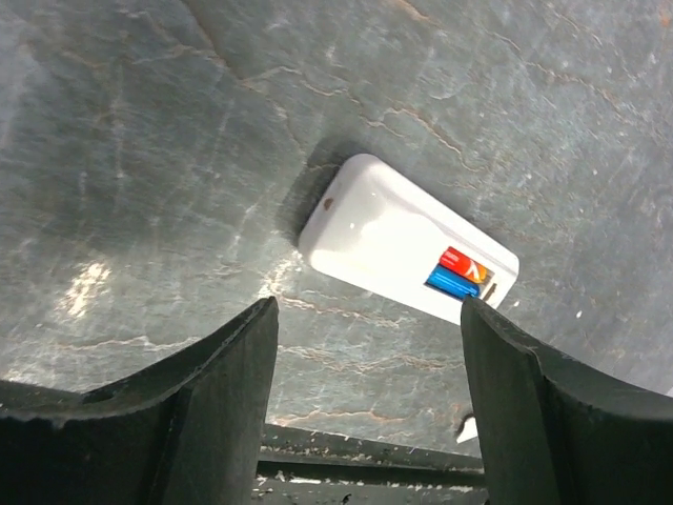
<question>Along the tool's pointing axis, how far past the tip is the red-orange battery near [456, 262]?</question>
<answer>5.3 cm</answer>
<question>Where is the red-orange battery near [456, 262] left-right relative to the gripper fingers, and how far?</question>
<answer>4.1 cm to the right</answer>
